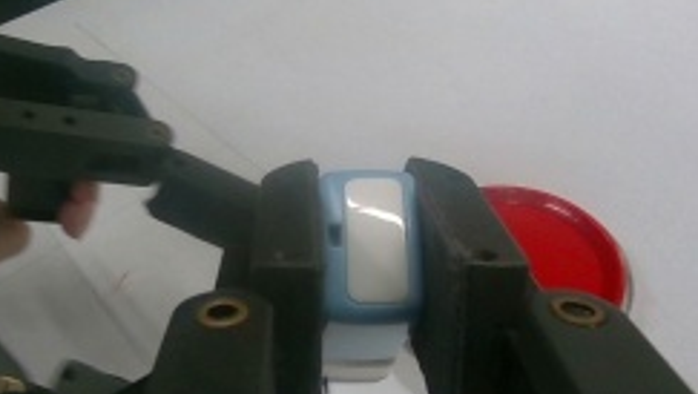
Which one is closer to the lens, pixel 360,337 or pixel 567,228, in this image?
Pixel 360,337.

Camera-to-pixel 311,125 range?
Roughly 31.6 centimeters.

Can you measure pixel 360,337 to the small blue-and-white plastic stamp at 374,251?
Roughly 1.3 centimeters.

